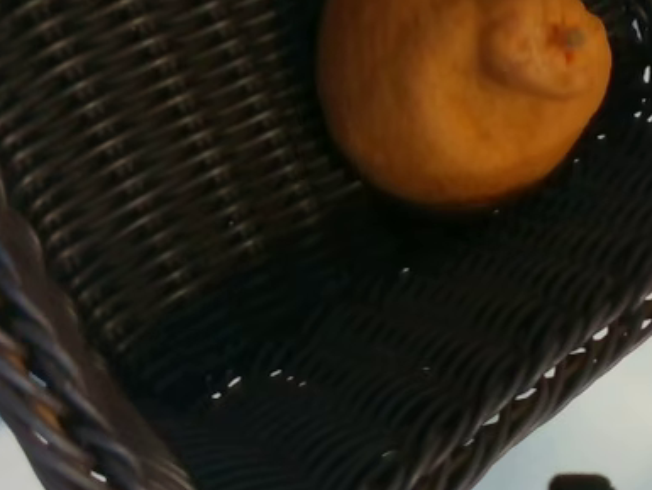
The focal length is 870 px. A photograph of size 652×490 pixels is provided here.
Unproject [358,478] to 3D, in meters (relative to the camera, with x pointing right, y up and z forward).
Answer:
(0.009, -0.061, 0.230)

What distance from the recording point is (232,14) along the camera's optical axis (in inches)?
11.71

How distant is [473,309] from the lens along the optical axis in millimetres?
283

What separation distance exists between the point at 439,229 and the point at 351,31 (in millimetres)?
86

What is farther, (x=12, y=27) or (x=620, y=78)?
(x=620, y=78)

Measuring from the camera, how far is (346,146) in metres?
0.306

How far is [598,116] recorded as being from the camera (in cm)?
36.5

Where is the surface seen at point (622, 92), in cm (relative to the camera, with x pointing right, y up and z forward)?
(12.8, 6.6, 36.9)

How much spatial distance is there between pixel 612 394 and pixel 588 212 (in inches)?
5.40

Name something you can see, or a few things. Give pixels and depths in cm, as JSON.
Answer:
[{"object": "orange", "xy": [456, 65], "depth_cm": 27.5}]

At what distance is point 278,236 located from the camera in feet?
1.021

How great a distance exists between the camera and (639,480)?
425 mm

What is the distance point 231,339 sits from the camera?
0.305 meters

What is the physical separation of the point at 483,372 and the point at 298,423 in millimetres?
58

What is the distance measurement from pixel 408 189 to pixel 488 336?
0.213ft

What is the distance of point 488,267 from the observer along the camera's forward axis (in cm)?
30.3

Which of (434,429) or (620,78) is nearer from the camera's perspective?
(434,429)
